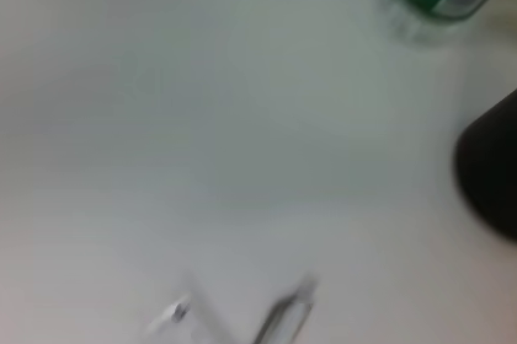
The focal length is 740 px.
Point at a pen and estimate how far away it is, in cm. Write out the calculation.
Pixel: (277, 339)
Endpoints: (263, 323), (294, 340)
Apparent size = √((294 - 263)² + (340 - 323)²) = 35 px
True size ≈ 1.6 cm
Distance from the camera = focal length × true size / apparent size = 740 × 1.6 / 35 = 33.8 cm
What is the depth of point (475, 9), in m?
0.425
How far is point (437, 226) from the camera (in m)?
0.390
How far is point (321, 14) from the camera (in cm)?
43.0
